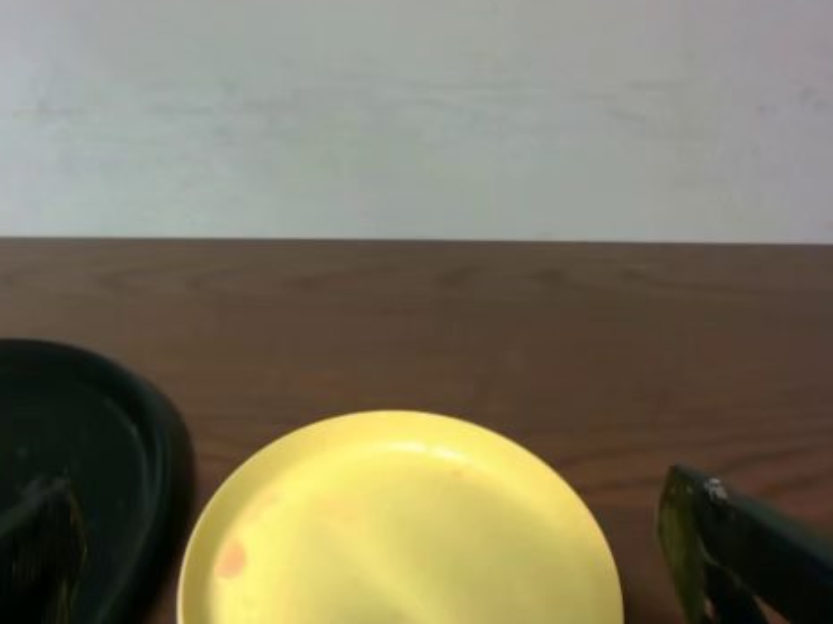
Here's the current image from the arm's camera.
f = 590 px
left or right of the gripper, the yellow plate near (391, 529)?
Right, no doubt.
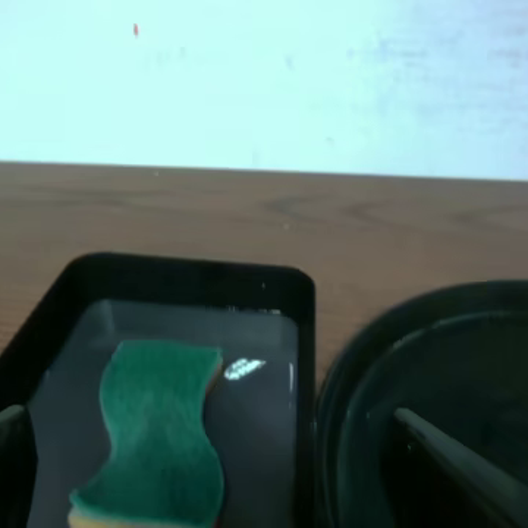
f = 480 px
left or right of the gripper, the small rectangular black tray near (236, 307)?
Right, no doubt.
